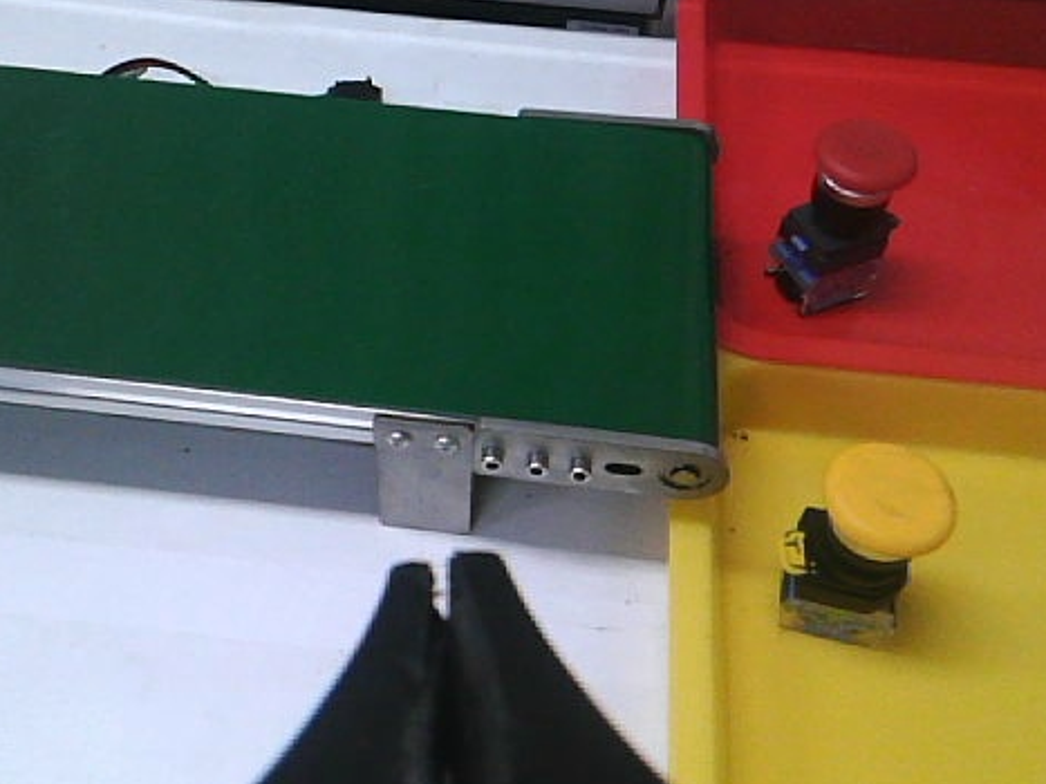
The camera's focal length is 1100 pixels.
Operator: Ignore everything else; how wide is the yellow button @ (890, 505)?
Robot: 36 millimeters
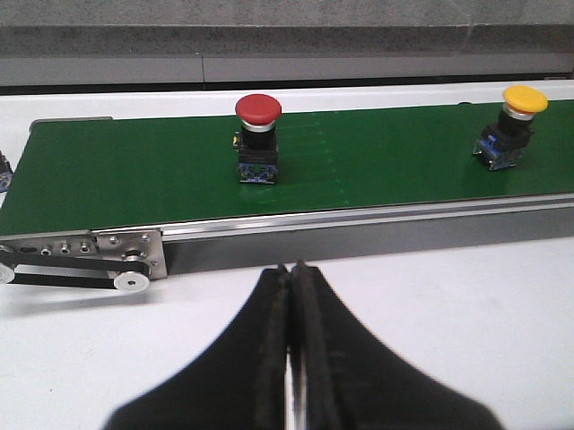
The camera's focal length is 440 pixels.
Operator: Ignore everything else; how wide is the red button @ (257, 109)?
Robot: 36 millimeters
